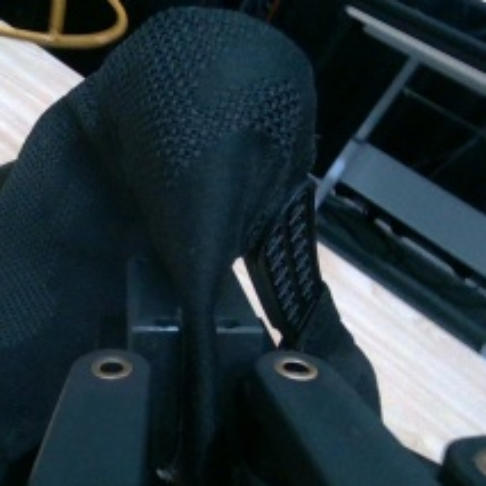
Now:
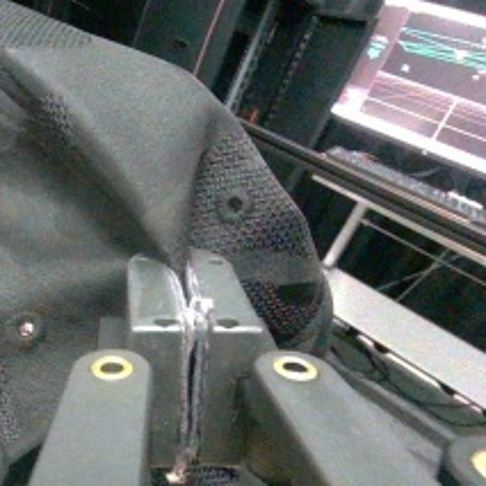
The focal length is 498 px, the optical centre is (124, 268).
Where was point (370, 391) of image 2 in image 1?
[384, 272]
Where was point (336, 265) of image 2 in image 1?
[367, 140]
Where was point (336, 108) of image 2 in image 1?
out of view
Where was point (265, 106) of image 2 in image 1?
out of view
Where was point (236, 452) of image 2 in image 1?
on the gripper
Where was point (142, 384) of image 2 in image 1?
moved
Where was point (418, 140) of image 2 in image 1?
out of view
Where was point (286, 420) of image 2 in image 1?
on the gripper
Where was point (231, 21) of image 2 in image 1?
out of view
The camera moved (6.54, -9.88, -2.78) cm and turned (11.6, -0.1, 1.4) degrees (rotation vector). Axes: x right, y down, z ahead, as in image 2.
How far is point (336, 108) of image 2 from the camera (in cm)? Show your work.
In image 1: out of view, so can't triangulate
Depth ~ 152.5 cm
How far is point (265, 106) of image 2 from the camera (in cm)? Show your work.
In image 1: out of view, so can't triangulate
Depth ~ 206.1 cm
